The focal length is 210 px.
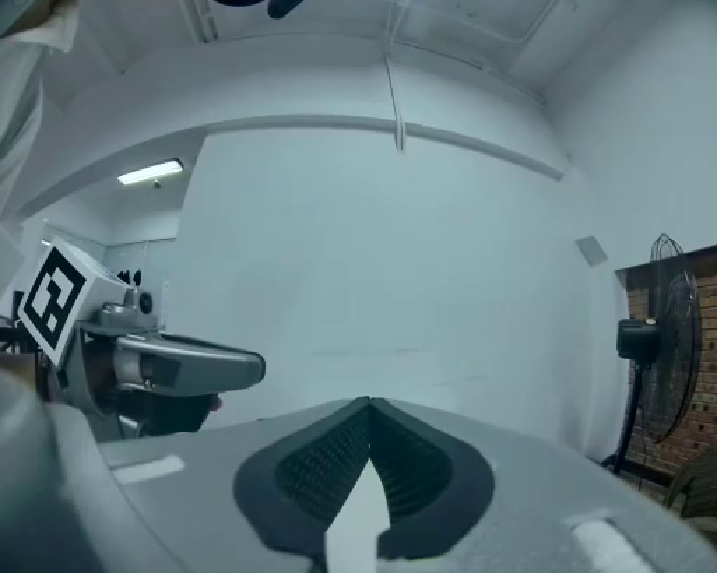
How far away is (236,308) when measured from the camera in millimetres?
720

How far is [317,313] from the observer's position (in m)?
0.75

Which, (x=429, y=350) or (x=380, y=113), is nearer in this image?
(x=429, y=350)

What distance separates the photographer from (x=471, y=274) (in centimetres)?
83.9

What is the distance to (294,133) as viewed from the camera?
0.87 m

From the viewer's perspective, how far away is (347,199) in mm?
834

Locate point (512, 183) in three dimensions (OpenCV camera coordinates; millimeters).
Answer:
(855, -596, 966)

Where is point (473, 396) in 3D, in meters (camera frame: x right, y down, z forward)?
(0.481, 0.461, 0.751)

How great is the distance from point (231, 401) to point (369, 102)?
1.46 m

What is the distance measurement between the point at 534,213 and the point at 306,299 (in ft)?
4.23

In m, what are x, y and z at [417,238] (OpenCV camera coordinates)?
(0.239, -0.200, 0.838)

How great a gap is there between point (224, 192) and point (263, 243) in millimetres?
320

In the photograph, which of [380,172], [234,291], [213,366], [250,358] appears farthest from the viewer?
[380,172]

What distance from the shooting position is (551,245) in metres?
0.93

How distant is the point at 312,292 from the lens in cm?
75.8

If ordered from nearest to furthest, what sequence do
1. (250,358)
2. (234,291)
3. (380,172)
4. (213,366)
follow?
(213,366) < (250,358) < (234,291) < (380,172)

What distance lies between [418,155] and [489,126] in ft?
1.85

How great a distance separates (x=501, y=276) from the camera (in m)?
0.86

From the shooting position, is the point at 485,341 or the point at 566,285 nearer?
the point at 485,341

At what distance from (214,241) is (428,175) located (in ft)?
3.16

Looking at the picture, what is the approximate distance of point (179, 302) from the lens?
2.300ft

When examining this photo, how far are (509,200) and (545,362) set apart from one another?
0.88 m

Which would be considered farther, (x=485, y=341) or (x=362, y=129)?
(x=362, y=129)
